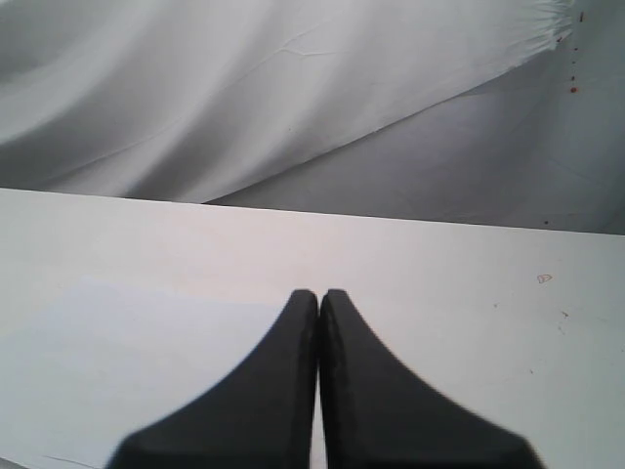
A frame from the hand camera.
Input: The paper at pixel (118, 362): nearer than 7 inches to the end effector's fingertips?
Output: No
